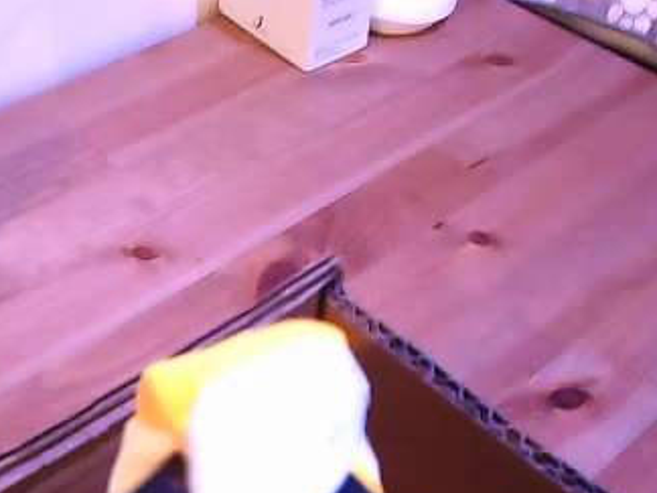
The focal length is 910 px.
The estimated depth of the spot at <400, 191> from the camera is fifty centimetres.
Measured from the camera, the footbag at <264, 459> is ten centimetres away.
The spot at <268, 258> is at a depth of forty-five centimetres.
